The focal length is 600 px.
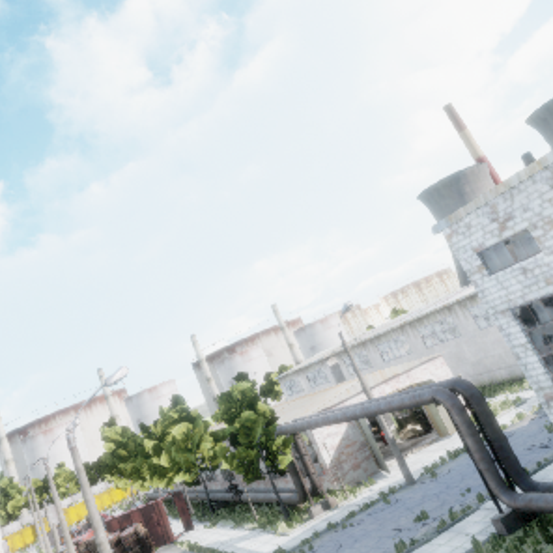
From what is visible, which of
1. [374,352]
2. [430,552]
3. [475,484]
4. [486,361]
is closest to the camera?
[430,552]

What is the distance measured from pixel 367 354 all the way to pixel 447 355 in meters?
13.0

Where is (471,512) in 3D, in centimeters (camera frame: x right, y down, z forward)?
(786, 961, 2844)

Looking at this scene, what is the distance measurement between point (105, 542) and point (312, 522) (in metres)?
21.5

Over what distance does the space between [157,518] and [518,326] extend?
113 feet

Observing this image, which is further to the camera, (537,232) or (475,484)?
(475,484)

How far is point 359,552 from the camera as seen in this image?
29.4 metres

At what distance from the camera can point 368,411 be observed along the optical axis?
29774 mm

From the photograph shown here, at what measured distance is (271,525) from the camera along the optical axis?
135ft

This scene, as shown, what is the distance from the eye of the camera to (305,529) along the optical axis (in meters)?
37.0

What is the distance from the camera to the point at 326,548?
105ft

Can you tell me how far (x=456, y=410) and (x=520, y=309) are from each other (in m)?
5.79

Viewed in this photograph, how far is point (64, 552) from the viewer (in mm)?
46342

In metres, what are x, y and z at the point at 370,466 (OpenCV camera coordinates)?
(5.85, 12.28, 43.85)

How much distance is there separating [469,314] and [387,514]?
2960 centimetres

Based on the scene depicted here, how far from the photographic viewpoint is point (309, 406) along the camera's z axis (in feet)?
154

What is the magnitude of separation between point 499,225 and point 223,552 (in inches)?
1048

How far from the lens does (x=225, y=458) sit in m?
38.8

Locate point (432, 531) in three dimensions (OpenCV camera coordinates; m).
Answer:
(6.15, 10.30, 28.04)

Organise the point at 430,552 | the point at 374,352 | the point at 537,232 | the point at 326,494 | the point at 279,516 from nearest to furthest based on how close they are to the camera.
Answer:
the point at 537,232 < the point at 430,552 < the point at 326,494 < the point at 279,516 < the point at 374,352

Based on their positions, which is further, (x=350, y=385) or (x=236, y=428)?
(x=350, y=385)

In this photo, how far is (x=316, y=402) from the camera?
154ft

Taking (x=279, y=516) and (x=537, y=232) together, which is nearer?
(x=537, y=232)
